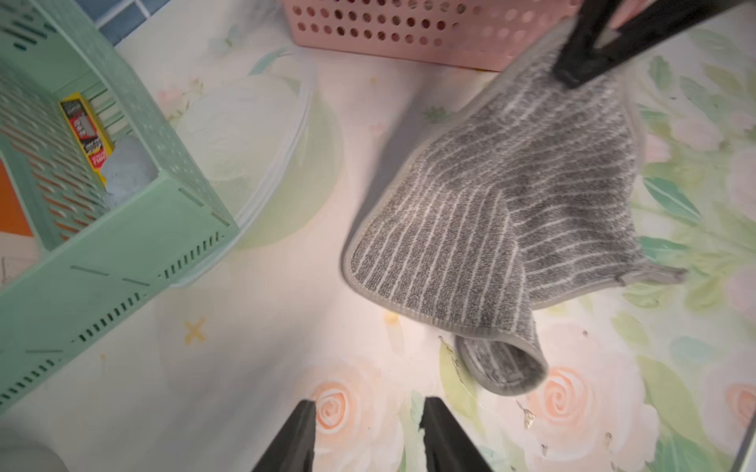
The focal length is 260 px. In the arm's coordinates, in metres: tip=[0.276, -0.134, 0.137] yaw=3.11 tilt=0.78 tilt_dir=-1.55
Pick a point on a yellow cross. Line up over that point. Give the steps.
Yellow cross: pixel (195, 333)
Where the gripper would land: (380, 364)
Error right in the picture: about -0.155 m
Error up in the picture: about 0.022 m
Picture right, in the arm's axes = (cos(yaw), sin(yaw)) = (cos(3.11), sin(3.11)) = (-1.000, 0.032)
Picture up, in the arm's axes = (-sin(yaw), cos(yaw)) = (-0.032, -1.000)
Move = error right * picture right + error up * picture up = -0.155 * (-1.000, 0.032) + 0.022 * (-0.032, -1.000) = (0.154, -0.027) m
New position = tip + move = (0.276, -0.134) + (0.154, -0.027) = (0.430, -0.161) m
Length of the move = sqrt(0.154^2 + (-0.027)^2) = 0.156 m
Lined up before moving (within 0.02 m)? 0.156 >= 0.02, so no
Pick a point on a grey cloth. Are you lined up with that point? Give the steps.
Grey cloth: pixel (497, 231)
Where the gripper would land: (380, 364)
Error right in the picture: about 0.100 m
Error up in the picture: about 0.097 m
Picture right, in the arm's axes = (cos(yaw), sin(yaw)) = (cos(3.11), sin(3.11)) = (-1.000, 0.032)
Picture up, in the arm's axes = (-sin(yaw), cos(yaw)) = (-0.032, -1.000)
Move = error right * picture right + error up * picture up = 0.100 * (-1.000, 0.032) + 0.097 * (-0.032, -1.000) = (-0.103, -0.094) m
New position = tip + move = (0.276, -0.134) + (-0.103, -0.094) = (0.173, -0.228) m
Length of the move = sqrt((-0.103)^2 + (-0.094)^2) = 0.139 m
Lined up (within 0.02 m)? 0.139 >= 0.02, so no
